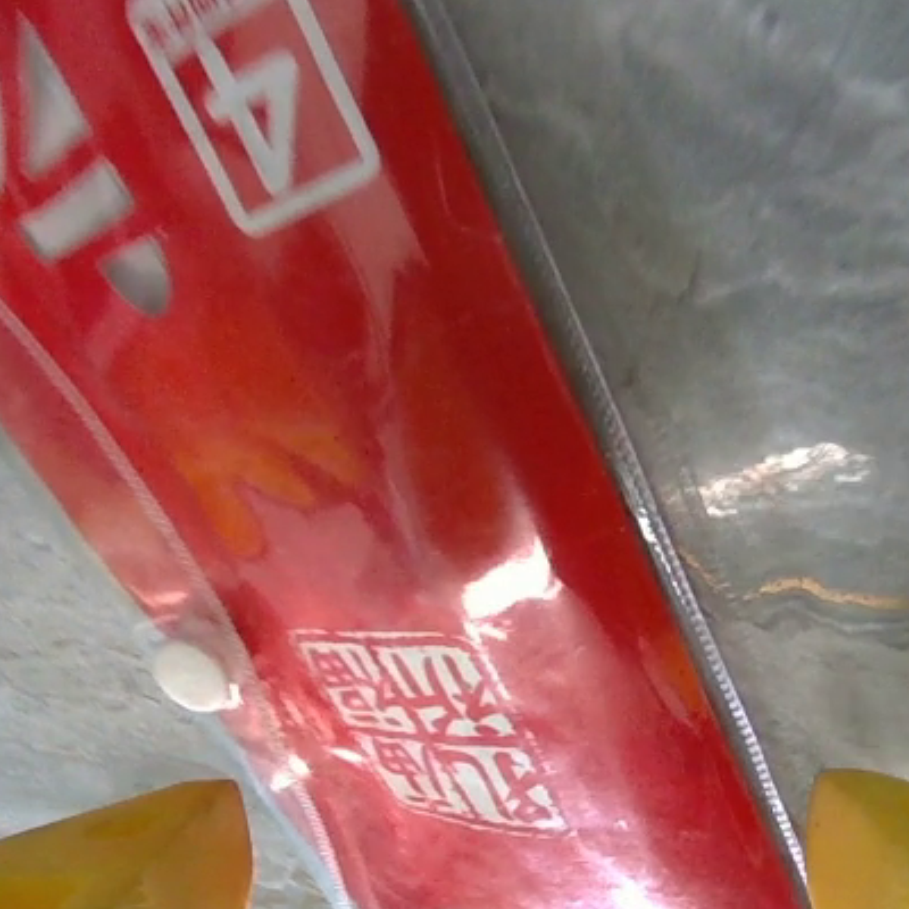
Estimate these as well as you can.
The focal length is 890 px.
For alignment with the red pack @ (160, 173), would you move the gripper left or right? Left, judging by the image.
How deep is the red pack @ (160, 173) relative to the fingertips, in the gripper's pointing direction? About 25 mm along the axis.
